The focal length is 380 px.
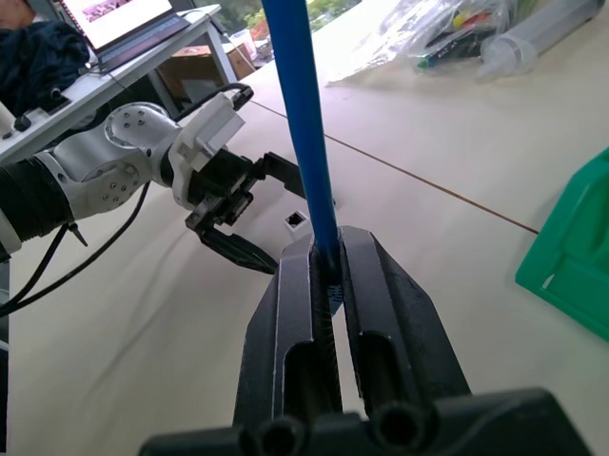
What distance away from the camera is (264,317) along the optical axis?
2.81 inches

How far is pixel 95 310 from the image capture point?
1.222 feet

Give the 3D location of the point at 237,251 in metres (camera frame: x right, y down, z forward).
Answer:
(-0.048, 0.018, 0.293)

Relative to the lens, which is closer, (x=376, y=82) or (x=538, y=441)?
(x=538, y=441)

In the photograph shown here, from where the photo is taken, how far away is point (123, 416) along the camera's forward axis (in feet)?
0.936

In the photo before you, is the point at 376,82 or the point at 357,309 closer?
the point at 357,309

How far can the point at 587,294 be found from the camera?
197 mm

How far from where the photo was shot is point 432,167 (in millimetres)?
342

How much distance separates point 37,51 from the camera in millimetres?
1241

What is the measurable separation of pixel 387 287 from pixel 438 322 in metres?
0.011

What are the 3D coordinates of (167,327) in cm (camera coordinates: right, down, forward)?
(-11.6, 8.8, 32.9)

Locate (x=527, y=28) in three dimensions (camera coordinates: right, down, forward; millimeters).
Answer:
(238, -209, 388)

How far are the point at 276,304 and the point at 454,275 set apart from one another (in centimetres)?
21.4

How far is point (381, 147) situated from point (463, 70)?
0.155 m

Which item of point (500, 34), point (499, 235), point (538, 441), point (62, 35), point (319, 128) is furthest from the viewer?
point (62, 35)

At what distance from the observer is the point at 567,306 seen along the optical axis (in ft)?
0.674

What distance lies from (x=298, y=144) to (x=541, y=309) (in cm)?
22.4

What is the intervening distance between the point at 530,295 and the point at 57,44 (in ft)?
5.139

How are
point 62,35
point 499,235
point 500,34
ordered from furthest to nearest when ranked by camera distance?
1. point 62,35
2. point 500,34
3. point 499,235

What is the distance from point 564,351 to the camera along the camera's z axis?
8.12 inches

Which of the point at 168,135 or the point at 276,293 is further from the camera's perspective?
the point at 168,135

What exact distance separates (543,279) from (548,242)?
0.023 m

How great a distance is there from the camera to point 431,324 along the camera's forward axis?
0.065m
